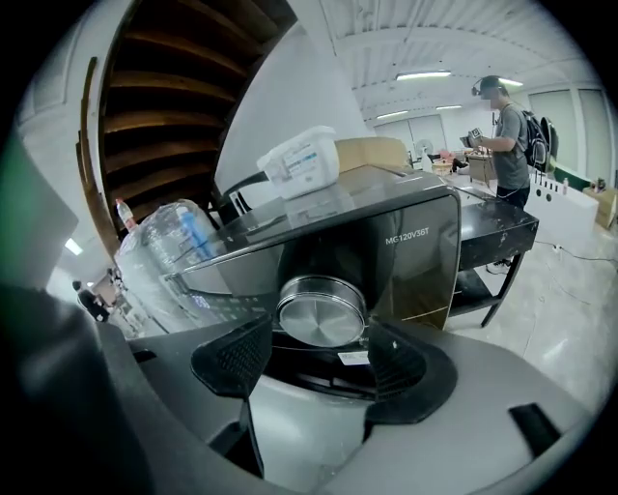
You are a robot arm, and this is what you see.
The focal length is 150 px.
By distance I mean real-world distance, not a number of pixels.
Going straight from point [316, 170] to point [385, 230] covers 0.197 m.
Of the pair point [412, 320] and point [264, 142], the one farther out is point [264, 142].
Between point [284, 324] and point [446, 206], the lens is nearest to point [446, 206].
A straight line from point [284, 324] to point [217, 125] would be 1.804 m long.
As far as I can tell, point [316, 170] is 0.227 m from the camera.
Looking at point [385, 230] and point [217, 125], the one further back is point [217, 125].
